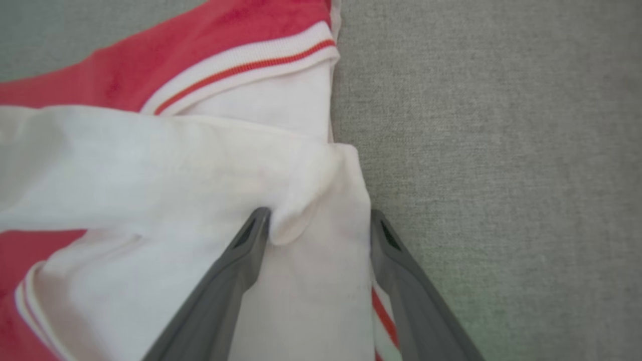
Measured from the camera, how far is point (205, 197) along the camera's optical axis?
9.9cm

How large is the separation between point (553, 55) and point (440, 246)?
0.346ft

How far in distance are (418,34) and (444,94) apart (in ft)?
0.110

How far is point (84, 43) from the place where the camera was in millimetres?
139

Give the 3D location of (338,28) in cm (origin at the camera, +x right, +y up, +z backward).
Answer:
(1.0, 7.3, -11.9)

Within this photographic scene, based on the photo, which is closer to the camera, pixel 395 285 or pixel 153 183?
pixel 395 285

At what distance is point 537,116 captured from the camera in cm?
10.4

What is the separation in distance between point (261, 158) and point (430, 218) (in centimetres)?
7.2

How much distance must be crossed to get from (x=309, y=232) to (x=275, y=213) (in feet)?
0.050

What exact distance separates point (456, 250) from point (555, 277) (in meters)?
0.039

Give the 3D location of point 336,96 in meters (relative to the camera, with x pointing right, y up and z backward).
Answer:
(0.008, 0.037, -0.112)

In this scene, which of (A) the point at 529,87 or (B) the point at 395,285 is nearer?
(B) the point at 395,285

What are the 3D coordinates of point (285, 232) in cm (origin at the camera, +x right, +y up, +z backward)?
(-1.3, -2.1, -9.5)

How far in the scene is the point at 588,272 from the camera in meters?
0.090

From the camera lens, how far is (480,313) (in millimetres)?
90

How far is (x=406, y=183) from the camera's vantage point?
0.331ft

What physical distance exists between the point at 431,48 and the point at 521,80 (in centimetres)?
4.2

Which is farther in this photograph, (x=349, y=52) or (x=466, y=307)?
(x=349, y=52)

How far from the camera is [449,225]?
96 mm

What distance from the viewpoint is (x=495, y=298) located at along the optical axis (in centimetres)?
9.0

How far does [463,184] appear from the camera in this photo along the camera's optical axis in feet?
0.325
